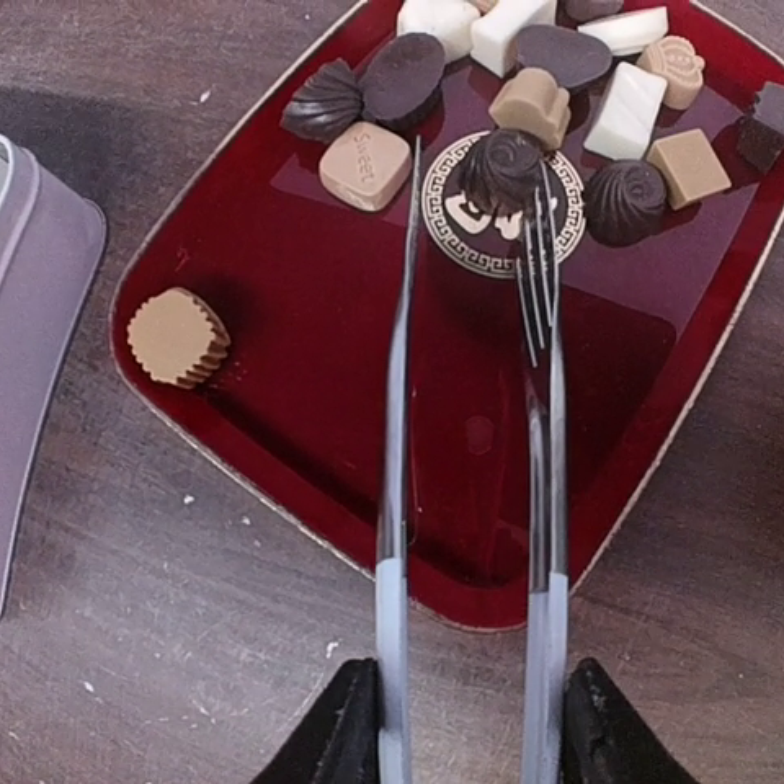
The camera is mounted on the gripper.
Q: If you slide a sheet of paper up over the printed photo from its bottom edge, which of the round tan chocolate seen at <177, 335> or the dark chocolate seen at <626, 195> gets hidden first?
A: The round tan chocolate.
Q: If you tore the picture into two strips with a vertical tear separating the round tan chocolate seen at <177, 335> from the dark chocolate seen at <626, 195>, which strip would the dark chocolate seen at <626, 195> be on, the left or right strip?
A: Right.
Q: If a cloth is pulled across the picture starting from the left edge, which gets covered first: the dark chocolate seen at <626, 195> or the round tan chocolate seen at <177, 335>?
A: The round tan chocolate.
